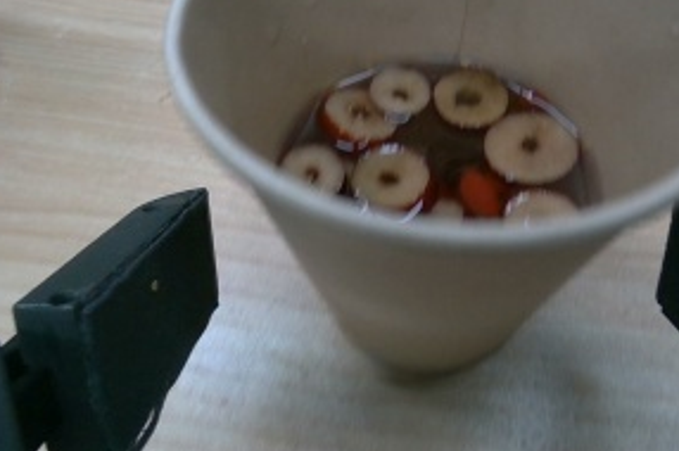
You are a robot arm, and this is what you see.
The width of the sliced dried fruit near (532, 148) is 18 millimeters.
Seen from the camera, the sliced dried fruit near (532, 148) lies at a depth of 105 millimeters.
